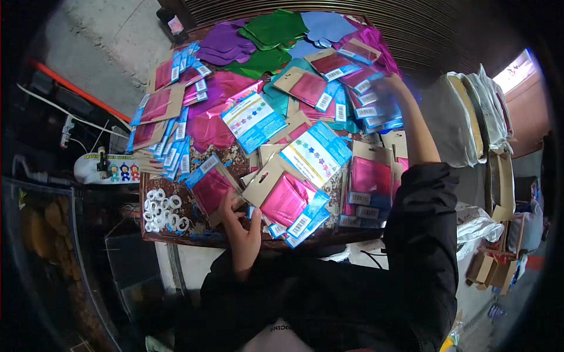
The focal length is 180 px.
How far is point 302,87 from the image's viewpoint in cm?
43.5

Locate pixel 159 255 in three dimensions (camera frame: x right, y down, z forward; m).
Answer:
(-0.830, 0.558, 0.979)

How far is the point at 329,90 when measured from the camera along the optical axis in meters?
0.427

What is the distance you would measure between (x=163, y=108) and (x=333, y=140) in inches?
16.79

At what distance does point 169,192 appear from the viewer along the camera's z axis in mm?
451

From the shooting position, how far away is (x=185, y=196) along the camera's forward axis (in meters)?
0.444

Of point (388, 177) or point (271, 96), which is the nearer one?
point (388, 177)

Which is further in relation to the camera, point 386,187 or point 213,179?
point 213,179

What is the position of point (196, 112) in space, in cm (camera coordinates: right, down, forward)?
(-23.5, -18.0, 46.0)

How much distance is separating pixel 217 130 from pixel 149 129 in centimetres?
18.9

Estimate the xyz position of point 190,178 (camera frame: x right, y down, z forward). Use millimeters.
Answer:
(-234, 9, 442)

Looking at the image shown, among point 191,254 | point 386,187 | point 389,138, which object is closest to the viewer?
point 386,187

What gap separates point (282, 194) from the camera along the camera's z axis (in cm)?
37.5

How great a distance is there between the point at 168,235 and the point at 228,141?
319mm

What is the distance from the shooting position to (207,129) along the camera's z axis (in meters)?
0.450

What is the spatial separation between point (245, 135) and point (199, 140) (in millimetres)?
137

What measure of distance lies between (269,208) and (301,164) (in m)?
0.114

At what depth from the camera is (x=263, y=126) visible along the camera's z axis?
422 mm

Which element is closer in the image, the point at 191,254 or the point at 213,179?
the point at 213,179

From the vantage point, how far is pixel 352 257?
1.014m

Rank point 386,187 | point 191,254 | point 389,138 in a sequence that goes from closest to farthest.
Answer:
point 386,187
point 389,138
point 191,254

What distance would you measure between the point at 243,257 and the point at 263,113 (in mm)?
332

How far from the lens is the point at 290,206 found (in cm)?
37.1
